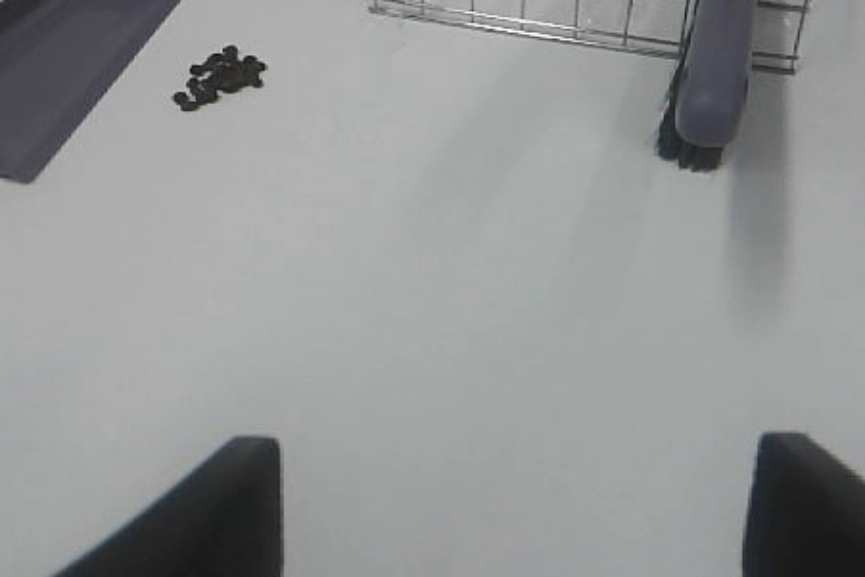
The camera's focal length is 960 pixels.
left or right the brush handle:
Right
